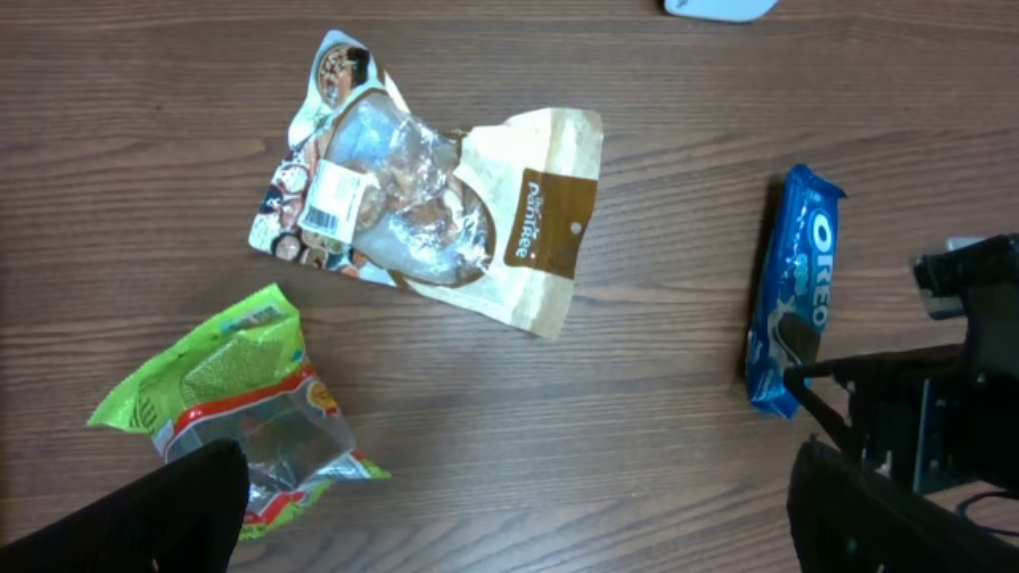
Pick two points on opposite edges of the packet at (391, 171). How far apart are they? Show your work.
Real size ≈ 21.4 cm
Edges: (288, 138), (584, 232)
Apparent size = √((584 − 288)² + (232 − 138)²) = 311 px
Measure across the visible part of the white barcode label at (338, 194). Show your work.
Real size ≈ 4.5 cm
Edges: (324, 234), (347, 169)
Apparent size = √((347 − 324)² + (234 − 169)²) = 69 px
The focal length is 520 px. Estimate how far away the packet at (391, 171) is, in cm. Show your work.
Distance = focal length × real size ÷ apparent size = 520 × 21.4 ÷ 311 = 35.8 cm
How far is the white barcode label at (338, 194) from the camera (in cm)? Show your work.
Distance = focal length × real size ÷ apparent size = 520 × 4.5 ÷ 69 = 33.9 cm
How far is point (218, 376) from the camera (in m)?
0.305
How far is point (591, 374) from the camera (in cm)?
39.5
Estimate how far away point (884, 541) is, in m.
0.064
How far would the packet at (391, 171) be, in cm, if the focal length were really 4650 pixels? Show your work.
Distance = focal length × real size ÷ apparent size = 4650 × 21.4 ÷ 311 = 320.0 cm
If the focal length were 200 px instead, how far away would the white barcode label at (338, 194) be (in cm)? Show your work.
Distance = focal length × real size ÷ apparent size = 200 × 4.5 ÷ 69 = 13.0 cm
